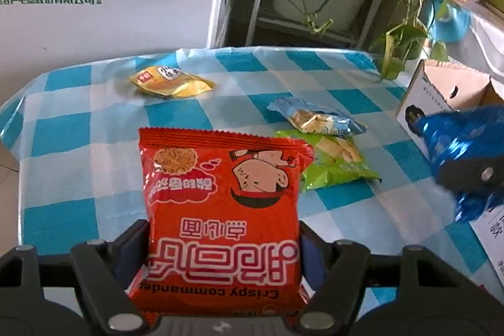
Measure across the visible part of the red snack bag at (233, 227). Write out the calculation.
Physical size: about 6.3 cm
Endpoints: (149, 223), (299, 231)
Apparent size = sqrt((299 - 149)^2 + (231 - 223)^2) = 150 px
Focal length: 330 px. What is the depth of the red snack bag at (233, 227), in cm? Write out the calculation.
Depth = focal length * physical size / apparent size = 330 * 6.3 / 150 = 13.9 cm
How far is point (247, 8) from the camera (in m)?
0.631
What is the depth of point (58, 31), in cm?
42.2
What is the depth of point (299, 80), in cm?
39.8
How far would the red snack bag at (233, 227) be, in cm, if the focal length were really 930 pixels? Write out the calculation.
Depth = focal length * physical size / apparent size = 930 * 6.3 / 150 = 39.1 cm
